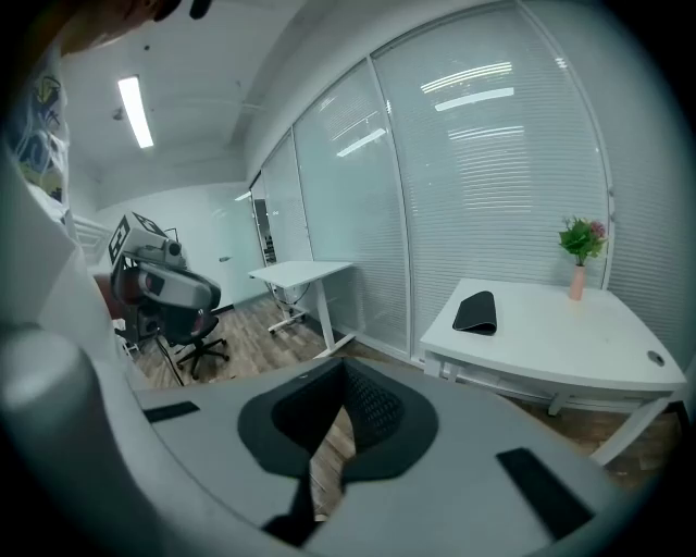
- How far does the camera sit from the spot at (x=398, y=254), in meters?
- It's roughly 1.084 meters from the lens.
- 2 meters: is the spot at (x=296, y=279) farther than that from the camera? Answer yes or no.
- no
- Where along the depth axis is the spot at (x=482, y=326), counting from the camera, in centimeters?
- Close to 38.6 centimeters.
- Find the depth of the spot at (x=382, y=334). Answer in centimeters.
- Close to 138.7 centimeters.
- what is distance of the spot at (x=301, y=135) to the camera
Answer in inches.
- 57.6 inches.
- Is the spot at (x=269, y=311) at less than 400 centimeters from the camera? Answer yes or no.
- yes
